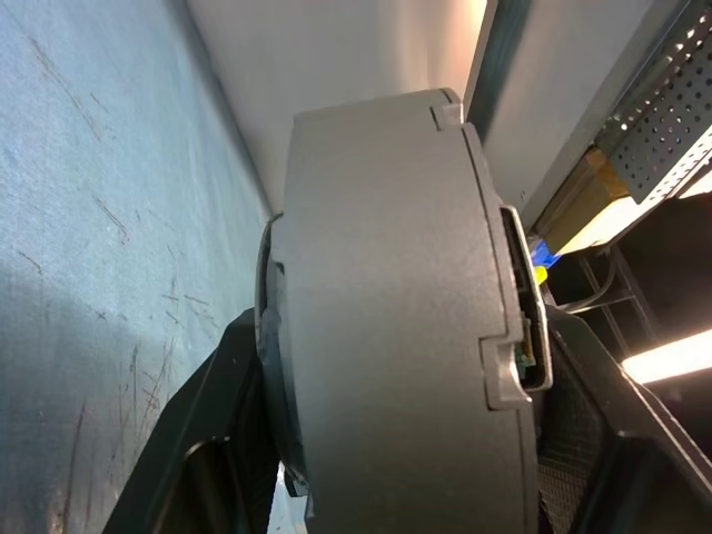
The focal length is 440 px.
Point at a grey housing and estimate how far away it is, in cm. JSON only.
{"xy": [389, 312], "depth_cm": 6.3}
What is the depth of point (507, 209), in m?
0.08
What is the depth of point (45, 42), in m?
0.17
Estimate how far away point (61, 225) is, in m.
0.15
